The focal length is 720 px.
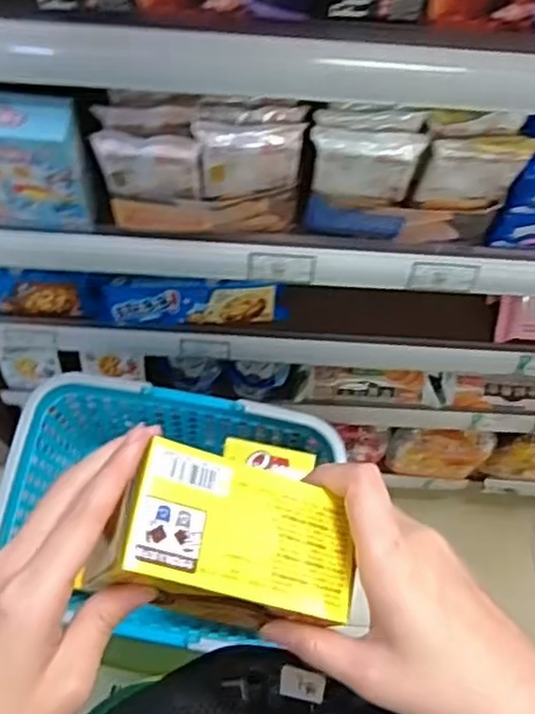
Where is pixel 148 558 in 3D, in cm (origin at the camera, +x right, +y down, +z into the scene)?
(-5.0, 8.4, 29.1)

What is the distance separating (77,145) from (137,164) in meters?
0.050

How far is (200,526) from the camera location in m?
0.303

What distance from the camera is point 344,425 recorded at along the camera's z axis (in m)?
1.152

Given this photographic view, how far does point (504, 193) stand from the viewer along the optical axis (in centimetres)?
62.6

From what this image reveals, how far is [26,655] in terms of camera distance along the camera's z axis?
0.887ft

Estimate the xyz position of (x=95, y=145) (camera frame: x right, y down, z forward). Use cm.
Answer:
(-13.7, -16.6, 57.7)

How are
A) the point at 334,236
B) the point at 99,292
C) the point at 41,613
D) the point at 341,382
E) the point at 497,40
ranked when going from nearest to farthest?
the point at 41,613
the point at 497,40
the point at 334,236
the point at 99,292
the point at 341,382

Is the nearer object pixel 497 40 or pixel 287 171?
pixel 497 40

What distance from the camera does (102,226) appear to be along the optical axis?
2.193ft

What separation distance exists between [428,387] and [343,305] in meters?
0.277

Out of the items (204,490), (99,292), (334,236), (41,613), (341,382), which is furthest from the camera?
(341,382)

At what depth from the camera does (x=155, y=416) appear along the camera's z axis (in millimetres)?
911

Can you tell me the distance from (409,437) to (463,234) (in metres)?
0.611

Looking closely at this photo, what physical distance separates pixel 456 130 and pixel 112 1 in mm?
291

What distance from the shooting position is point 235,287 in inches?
33.22

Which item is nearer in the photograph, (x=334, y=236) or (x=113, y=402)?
(x=334, y=236)

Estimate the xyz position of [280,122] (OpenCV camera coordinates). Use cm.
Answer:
(1.0, -18.8, 59.4)

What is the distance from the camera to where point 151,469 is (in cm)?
30.5

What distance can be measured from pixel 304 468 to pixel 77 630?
52.9cm

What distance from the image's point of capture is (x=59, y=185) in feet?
1.992

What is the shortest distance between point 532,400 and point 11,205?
815 millimetres

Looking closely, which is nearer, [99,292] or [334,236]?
[334,236]
